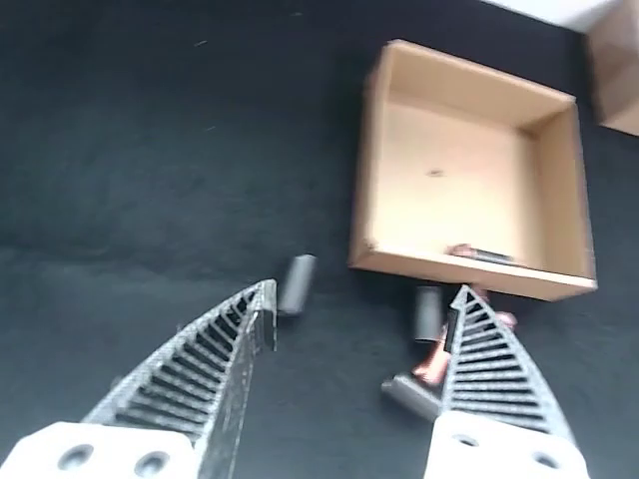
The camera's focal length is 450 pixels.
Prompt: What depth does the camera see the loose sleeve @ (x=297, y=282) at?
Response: 27.0 centimetres.

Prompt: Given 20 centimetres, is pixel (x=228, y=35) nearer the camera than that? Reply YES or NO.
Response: NO.

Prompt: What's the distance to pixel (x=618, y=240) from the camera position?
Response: 36.1 centimetres.

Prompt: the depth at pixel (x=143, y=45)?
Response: 31.1 centimetres.

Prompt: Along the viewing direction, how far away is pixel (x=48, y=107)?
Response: 27.6 centimetres.

